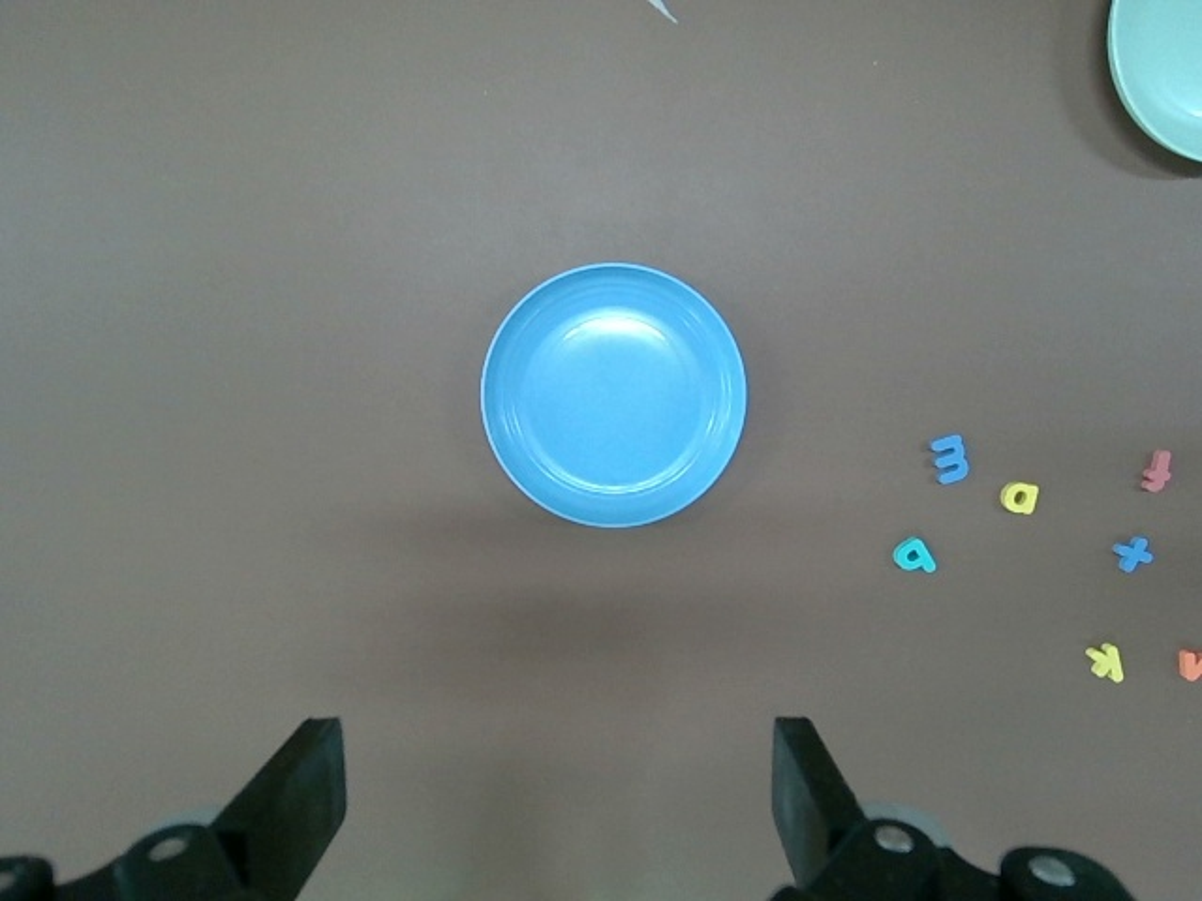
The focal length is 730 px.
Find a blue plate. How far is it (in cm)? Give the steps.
Pixel: (615, 383)
Opposite edges: (481, 395), (744, 395)
Apparent size = 744 − 481 = 263 px
Physical size ≈ 19.6 cm
Distance = focal length × physical size ÷ apparent size = 730 × 19.6 ÷ 263 = 54.4 cm
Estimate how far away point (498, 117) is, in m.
0.535
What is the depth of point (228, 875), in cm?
9.8
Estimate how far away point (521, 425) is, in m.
0.558
